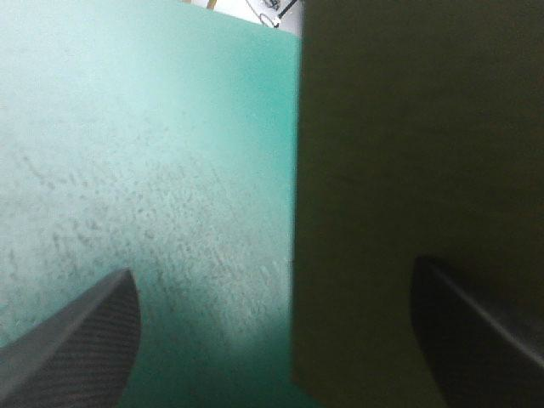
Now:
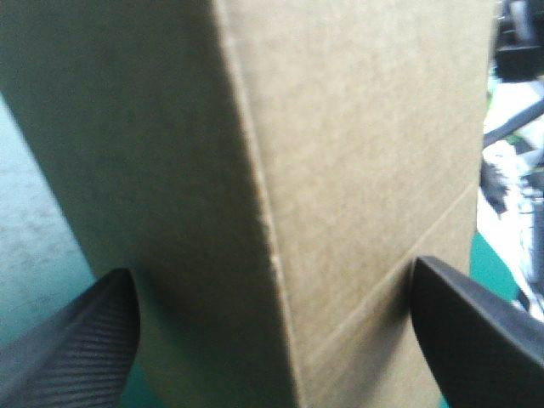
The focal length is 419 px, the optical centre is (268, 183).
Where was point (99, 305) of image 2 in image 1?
on the gripper
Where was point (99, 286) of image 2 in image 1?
on the gripper
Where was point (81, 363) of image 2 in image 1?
on the gripper
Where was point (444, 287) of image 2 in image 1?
on the gripper
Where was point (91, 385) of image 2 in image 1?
on the gripper
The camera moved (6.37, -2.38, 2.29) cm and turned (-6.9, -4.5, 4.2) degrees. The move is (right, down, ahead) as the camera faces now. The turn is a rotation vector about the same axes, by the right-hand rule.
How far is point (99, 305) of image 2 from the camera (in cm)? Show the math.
Match in image 1: it moves with the camera, so can't triangulate
Depth by eye ≈ 9.6 cm
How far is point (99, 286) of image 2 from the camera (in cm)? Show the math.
Match in image 1: it moves with the camera, so can't triangulate
Depth by eye ≈ 10.4 cm
